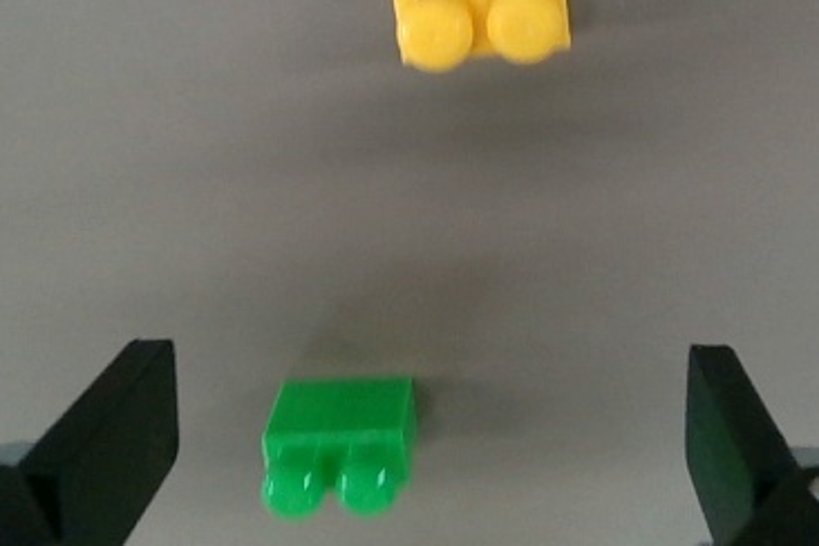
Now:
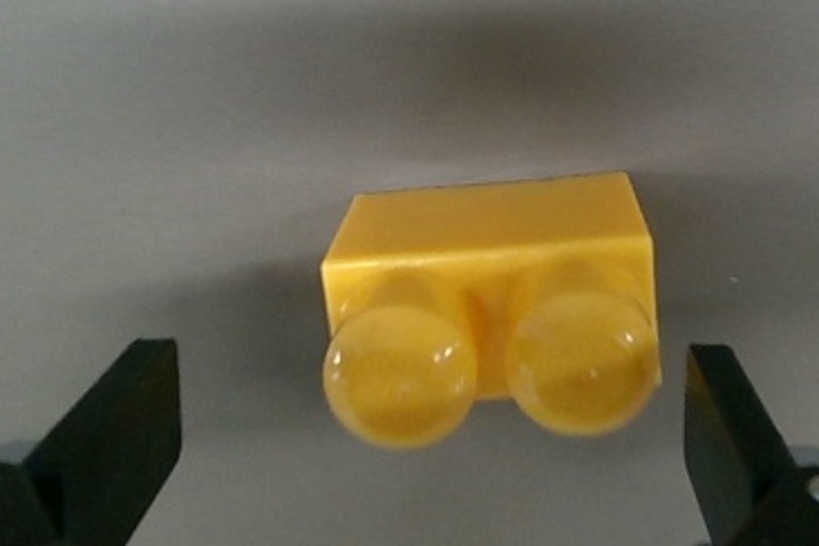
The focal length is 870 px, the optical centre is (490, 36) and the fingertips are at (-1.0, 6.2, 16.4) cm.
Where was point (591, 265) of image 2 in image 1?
out of view
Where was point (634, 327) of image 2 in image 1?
[554, 11]
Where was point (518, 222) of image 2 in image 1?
out of view
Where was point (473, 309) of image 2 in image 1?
[469, 8]
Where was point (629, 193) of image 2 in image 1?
out of view
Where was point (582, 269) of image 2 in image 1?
out of view
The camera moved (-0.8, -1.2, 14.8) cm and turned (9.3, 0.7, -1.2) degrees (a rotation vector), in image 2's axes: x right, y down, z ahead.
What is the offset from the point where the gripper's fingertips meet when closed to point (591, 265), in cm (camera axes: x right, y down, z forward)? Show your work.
Match in image 1: out of view, so can't triangulate
Depth by eye ≈ 16.4 cm
Right of the camera = (x - centre x) × depth / focal length = (591 - 490) × 16.4 / 870 = 1.9 cm
Down from the camera = (y - centre y) × depth / focal length = (265 - 36) × 16.4 / 870 = 4.3 cm
From the fingertips = (right, down, depth) - fingertips = (1.9, 4.3, 16.4) - (-1.0, 6.2, 16.4) = (2.9, -1.9, 0.0) cm
Would the fingertips close on that exact spot? no
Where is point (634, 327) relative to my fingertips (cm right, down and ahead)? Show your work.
Match in image 1: (554, 11)
Lens distortion: small
Corrected for the turn = (554, 11) rotated by (-9.3, -0.7, 1.2) degrees = (543, 154)
Parallax in y = 154 - 327 = -173 px
Pixels from centre = 154 - 36 = 118 px
Depth = (focal length × move down - pixels from centre × move ahead) / parallax = (870 × (-1.2) - 118 × 14.8) / (-173) = (-1044 - 1746.4) / (-173) = -2790.4 / (-173) = 16.1 cm
Right of the camera = (x - centre x) × depth / focal length = (634 - 490) × 16.1 / 870 = 2.7 cm
Down from the camera = (y - centre y) × depth / focal length = (327 - 36) × 16.1 / 870 = 5.4 cm
From the fingertips = (right, down, depth) - fingertips = (2.7, 5.4, 16.1) - (-1.0, 6.2, 16.4) = (3.7, -0.8, -0.3) cm
Would the fingertips close on that exact spot? maybe
